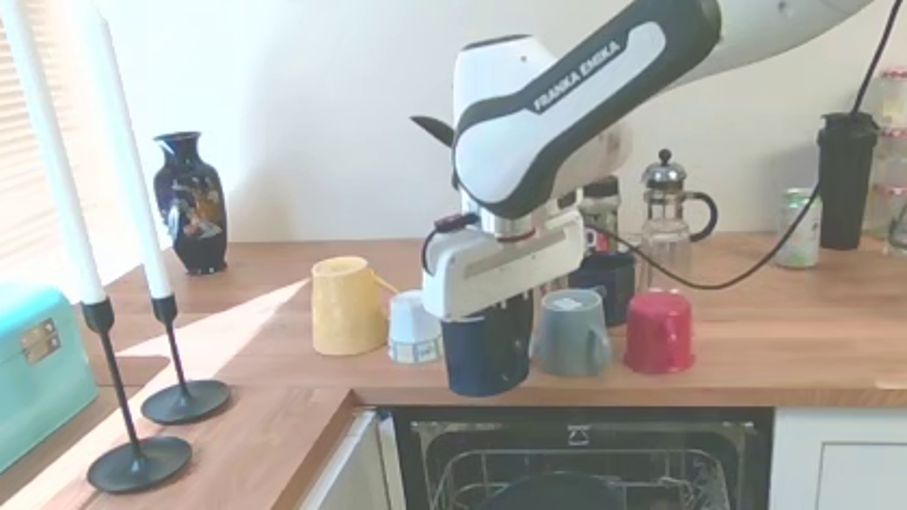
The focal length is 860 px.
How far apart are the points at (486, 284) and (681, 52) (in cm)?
34.0
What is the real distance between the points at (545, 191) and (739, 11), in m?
0.200
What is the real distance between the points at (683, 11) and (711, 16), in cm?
1.9
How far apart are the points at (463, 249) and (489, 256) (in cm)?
3.8
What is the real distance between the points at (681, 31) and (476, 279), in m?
0.343
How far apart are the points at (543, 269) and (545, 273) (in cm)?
0.6
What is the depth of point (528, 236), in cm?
86.1
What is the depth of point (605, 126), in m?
0.642
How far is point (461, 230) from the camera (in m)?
0.838
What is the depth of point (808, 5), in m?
0.565
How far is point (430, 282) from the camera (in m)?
0.842
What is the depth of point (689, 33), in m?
0.577
